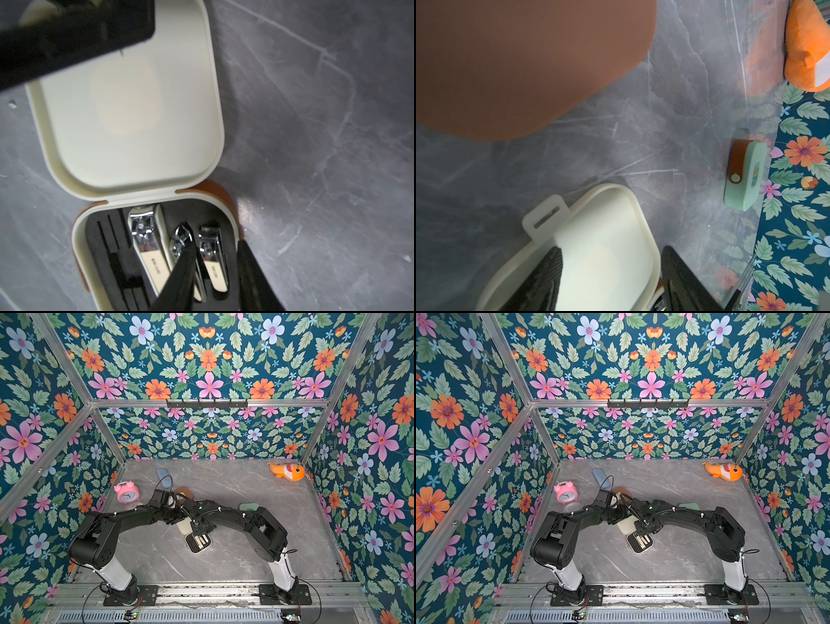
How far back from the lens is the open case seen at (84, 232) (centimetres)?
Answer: 11.6 centimeters
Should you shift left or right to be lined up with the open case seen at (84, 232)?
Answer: left
